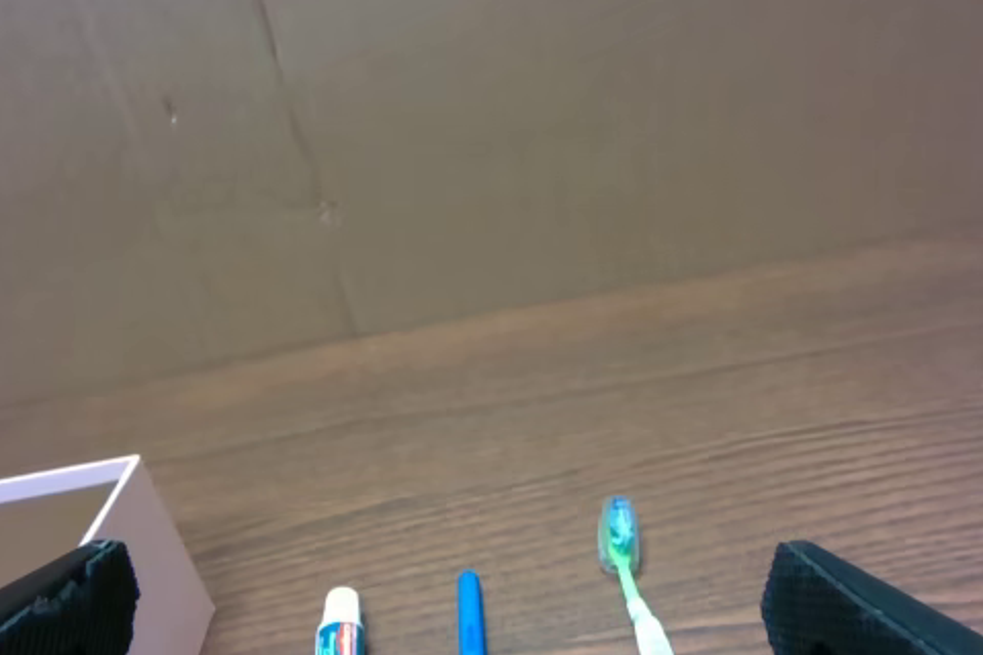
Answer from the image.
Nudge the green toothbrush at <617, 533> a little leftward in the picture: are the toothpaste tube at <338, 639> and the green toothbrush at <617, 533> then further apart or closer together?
closer together

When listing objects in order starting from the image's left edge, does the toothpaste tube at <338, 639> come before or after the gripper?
before

